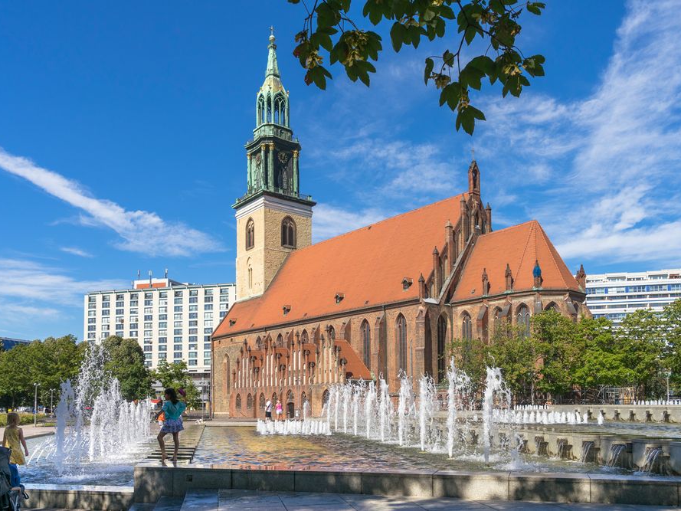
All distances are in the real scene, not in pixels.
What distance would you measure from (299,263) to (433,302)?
24.2m

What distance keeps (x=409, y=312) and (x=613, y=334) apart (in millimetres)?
13995

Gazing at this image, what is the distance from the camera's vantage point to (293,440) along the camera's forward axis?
84.0 feet

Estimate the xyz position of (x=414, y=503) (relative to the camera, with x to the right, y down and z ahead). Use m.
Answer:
(1.03, 3.45, 9.62)

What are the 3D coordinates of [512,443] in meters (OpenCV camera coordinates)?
(4.93, 5.42, 19.84)

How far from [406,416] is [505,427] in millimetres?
14565

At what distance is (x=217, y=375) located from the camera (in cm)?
7472

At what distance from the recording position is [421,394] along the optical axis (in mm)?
26005

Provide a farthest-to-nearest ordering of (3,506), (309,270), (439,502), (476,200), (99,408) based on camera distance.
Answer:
(309,270) > (476,200) > (99,408) > (439,502) > (3,506)

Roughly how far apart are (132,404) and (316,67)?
38.7m

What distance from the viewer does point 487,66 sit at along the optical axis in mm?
6271

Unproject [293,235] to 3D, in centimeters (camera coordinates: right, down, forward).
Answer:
(-514, -216, 7537)

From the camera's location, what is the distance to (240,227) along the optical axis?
7743 centimetres

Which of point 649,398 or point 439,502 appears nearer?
point 439,502

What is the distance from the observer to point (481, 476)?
995 cm

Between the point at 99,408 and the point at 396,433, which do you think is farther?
the point at 99,408

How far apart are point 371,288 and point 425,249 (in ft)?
17.9

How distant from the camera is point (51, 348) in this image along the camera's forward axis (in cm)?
7849

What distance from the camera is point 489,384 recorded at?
31.3 m

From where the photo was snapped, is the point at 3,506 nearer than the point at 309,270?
Yes

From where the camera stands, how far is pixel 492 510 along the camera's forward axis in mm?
8985

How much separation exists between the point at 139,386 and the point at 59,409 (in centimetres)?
6148

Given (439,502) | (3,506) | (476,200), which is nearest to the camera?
(3,506)
